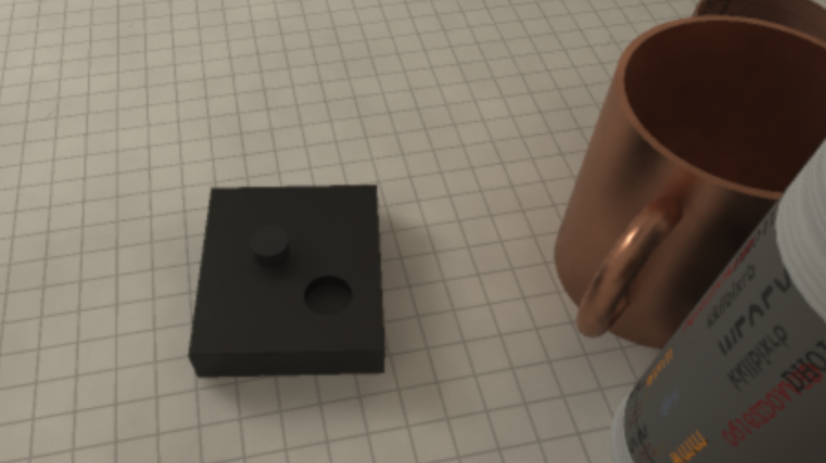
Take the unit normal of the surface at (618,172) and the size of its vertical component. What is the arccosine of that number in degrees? 89°
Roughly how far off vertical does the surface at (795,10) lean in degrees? 0°
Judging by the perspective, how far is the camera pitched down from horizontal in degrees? 51°
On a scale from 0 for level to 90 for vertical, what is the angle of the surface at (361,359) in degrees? 88°
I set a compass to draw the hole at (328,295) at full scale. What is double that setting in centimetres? 1.7 centimeters
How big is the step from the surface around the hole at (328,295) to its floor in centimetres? 0.6 centimeters
